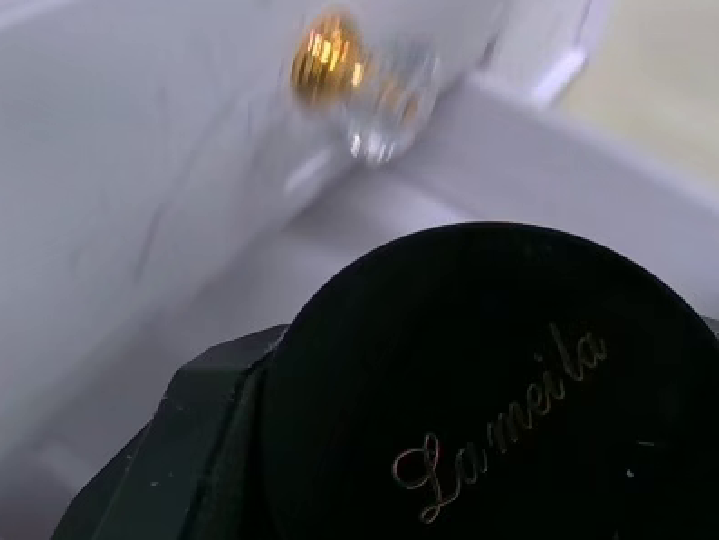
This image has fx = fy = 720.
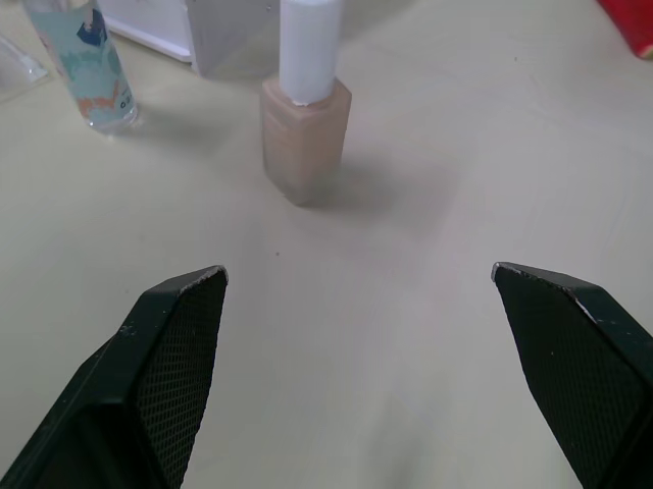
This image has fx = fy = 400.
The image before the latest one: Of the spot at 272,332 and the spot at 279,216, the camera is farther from the spot at 279,216.
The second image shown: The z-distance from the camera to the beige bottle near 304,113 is 17.5 centimetres.
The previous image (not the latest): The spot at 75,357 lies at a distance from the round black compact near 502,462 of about 5.5 centimetres.
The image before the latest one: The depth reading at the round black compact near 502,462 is 7.2 centimetres.
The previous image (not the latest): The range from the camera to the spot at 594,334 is 7.7 centimetres.
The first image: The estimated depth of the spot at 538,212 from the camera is 18.1 centimetres.
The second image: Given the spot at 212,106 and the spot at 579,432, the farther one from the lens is the spot at 212,106.
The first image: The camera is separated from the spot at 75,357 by 9.2 centimetres.
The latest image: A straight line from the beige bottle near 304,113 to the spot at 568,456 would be 14.9 centimetres long.
